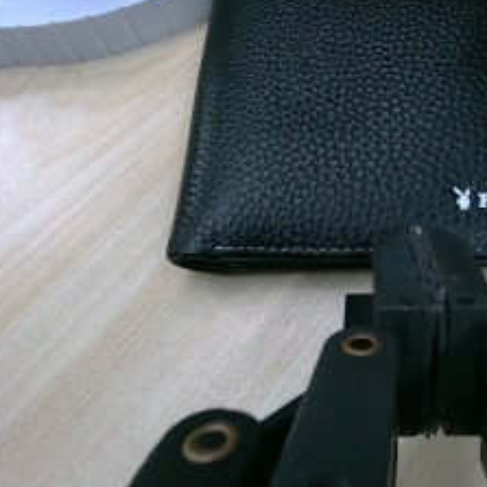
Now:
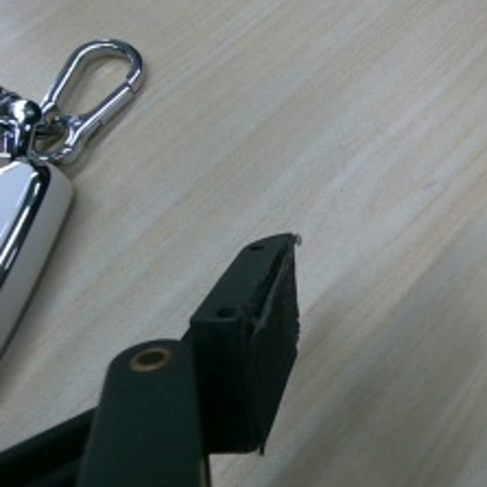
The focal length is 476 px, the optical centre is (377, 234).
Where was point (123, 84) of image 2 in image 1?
out of view
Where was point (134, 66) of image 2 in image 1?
out of view
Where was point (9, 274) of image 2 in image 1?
out of view
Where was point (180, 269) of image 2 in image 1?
out of view
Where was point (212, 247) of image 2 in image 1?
out of view
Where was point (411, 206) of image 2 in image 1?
out of view
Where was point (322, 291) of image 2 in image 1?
out of view
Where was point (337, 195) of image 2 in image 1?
out of view
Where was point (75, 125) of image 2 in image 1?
out of view
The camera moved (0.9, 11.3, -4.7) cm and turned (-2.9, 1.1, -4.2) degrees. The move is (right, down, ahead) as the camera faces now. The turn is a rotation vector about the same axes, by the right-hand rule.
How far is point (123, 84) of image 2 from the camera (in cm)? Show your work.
Same point in image 1: out of view, so can't triangulate
Depth by eye ≈ 14.3 cm
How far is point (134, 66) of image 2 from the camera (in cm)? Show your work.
Same point in image 1: out of view, so can't triangulate
Depth by eye ≈ 14.5 cm
